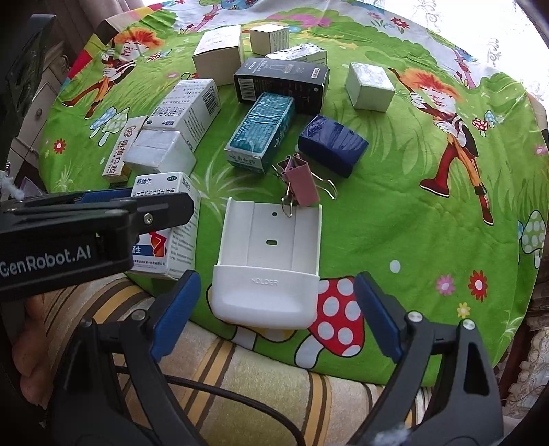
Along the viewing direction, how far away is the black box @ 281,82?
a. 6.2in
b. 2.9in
a
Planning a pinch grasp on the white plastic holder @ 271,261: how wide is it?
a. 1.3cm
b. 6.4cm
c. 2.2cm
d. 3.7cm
b
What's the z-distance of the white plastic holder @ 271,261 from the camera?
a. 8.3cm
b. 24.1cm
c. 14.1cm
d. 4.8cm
c
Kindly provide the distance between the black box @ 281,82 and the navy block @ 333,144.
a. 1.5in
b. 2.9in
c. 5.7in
b
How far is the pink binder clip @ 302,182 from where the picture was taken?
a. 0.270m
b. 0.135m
b
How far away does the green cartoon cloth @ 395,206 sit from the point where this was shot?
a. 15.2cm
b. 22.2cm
a
